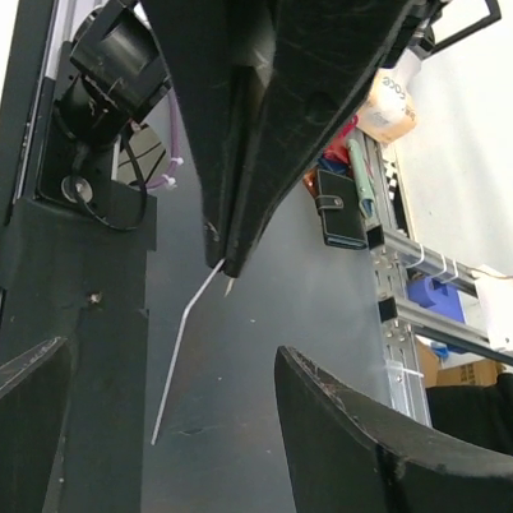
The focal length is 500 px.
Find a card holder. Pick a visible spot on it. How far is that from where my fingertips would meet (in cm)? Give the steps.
Where the fingertips would meet: pixel (170, 354), depth ≈ 14.9 cm
Card holder: pixel (338, 204), depth ≈ 68.1 cm
Ahead = object depth - fingertip depth = 68.1 - 14.9 = 53.2 cm
Right of the fingertips ≈ 21.1 cm
Down from the fingertips ≈ -14.2 cm
Straight-line distance = √(ahead² + right² + down²) = √(53.2² + 21.1² + (-14.2)²) = 59.0 cm
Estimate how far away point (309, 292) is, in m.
0.631
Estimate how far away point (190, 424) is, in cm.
46.5
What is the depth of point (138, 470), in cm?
41.9
